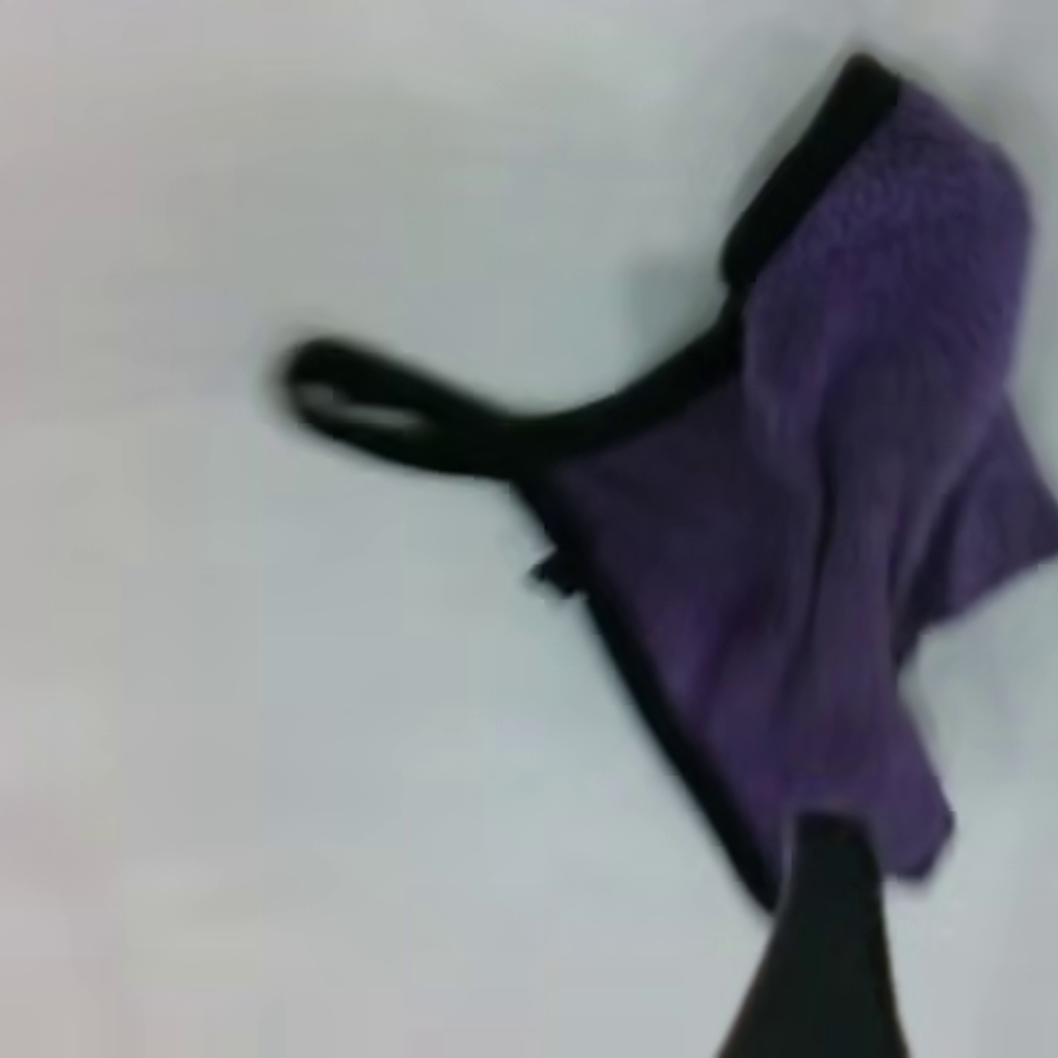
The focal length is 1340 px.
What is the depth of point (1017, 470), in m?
0.258
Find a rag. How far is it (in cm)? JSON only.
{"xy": [860, 483], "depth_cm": 24.7}
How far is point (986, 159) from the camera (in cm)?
22.9
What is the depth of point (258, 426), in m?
0.264
